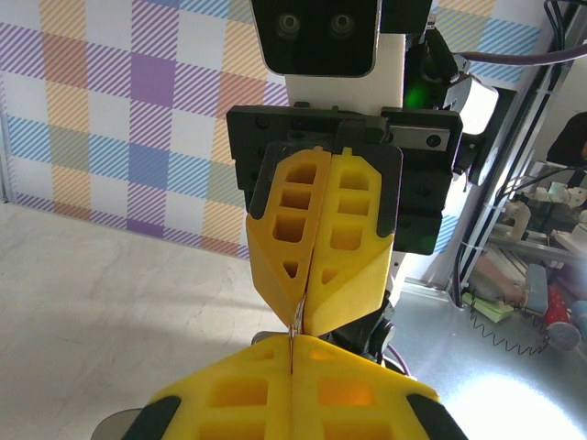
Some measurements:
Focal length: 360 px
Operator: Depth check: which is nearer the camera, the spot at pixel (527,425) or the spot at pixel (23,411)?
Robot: the spot at pixel (23,411)
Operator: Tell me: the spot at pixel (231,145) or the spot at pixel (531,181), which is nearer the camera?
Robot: the spot at pixel (231,145)
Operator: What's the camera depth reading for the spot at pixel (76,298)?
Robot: 0.539 m
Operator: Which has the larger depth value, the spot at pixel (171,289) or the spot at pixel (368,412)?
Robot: the spot at pixel (171,289)
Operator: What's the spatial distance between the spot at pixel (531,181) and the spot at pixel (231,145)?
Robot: 0.676 m
